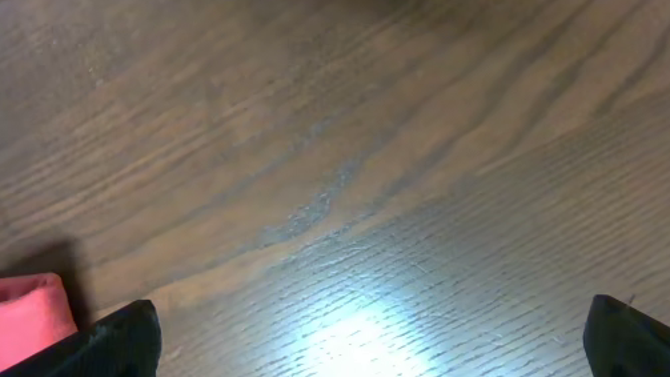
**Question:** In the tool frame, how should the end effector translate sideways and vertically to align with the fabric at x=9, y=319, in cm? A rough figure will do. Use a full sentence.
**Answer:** To center the fabric at x=9, y=319 on the tool axis, the gripper moves 18 cm left and 8 cm down.

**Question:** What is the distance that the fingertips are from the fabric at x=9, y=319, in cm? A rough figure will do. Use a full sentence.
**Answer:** The distance from the fingertips to the fabric is 22 cm.

